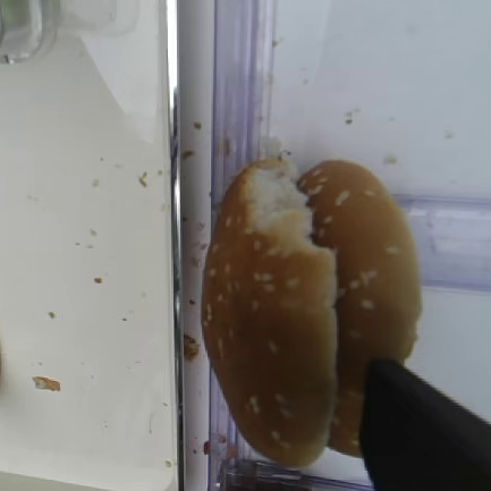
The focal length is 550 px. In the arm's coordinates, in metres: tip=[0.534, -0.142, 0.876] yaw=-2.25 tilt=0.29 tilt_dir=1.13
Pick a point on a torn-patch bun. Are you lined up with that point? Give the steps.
Torn-patch bun: pixel (268, 312)
Going straight down, the gripper lands at: (207, 320)
Gap right in the picture: about 0.017 m
Gap up in the picture: about 0.016 m
Picture right, in the arm's axes = (cos(yaw), sin(yaw)) = (cos(-2.25), sin(-2.25)) = (-0.628, -0.778)
Picture up, in the arm's axes = (-sin(yaw), cos(yaw)) = (0.778, -0.628)
Move = gap right * picture right + gap up * picture up = 0.017 * (-0.628, -0.778) + 0.016 * (0.778, -0.628) = (0.002, -0.023) m
New position = tip + move = (0.534, -0.142) + (0.002, -0.023) = (0.536, -0.165) m
Length of the move = sqrt(0.002^2 + (-0.023)^2) = 0.023 m
Lined up (within 0.02 m)? 0.023 >= 0.02, so no
